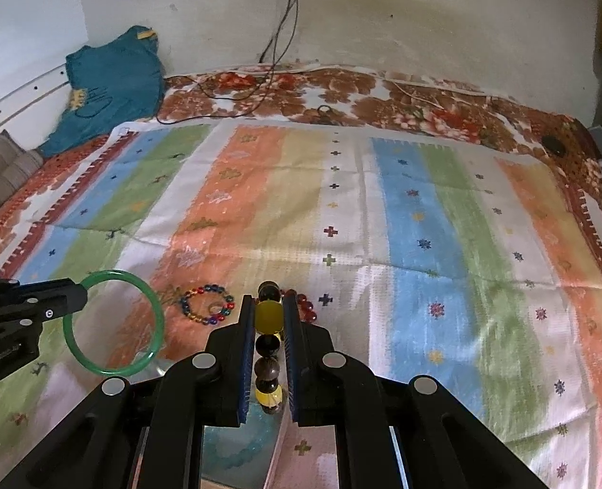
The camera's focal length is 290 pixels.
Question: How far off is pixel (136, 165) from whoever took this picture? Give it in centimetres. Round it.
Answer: Maybe 56 centimetres.

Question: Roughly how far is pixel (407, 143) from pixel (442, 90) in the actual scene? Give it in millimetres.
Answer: Around 347 millimetres, point to point.

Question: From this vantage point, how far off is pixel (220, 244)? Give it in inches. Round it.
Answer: It's about 16 inches away.

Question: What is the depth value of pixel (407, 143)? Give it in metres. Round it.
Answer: Depth: 0.63 metres.

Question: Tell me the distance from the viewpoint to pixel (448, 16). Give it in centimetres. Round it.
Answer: Around 62 centimetres.

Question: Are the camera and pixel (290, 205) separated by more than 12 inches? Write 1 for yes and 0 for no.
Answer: 1

